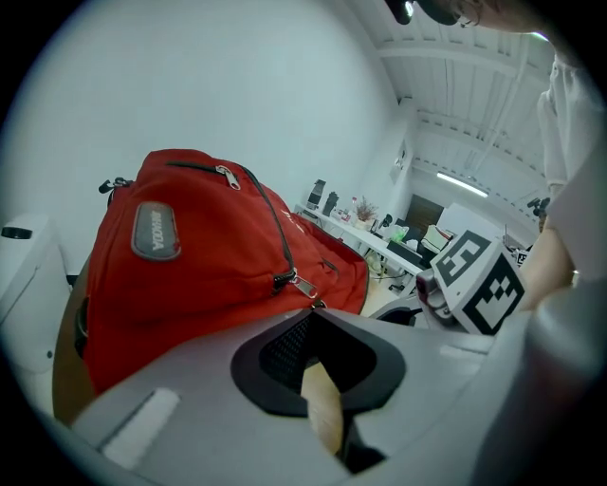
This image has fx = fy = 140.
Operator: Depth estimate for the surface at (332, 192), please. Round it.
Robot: 109 centimetres or so.
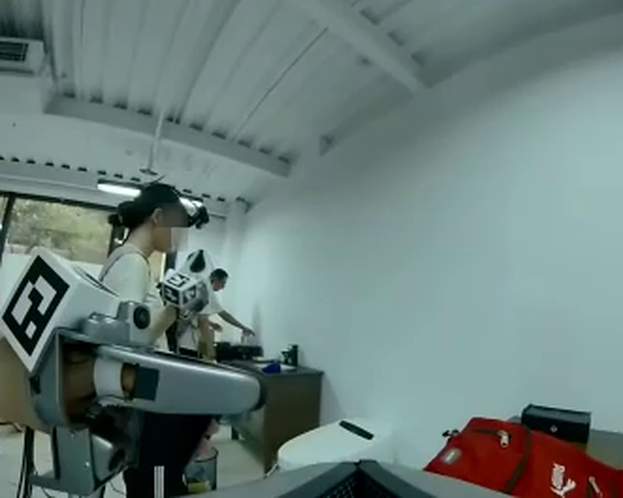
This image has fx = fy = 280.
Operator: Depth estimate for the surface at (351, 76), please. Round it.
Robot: 212 centimetres or so.
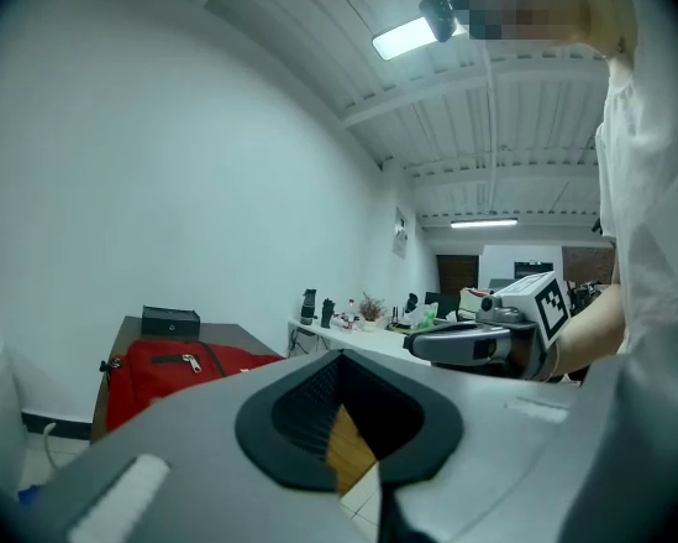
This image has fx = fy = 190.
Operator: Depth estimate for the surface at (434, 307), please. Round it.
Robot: 204 centimetres or so.
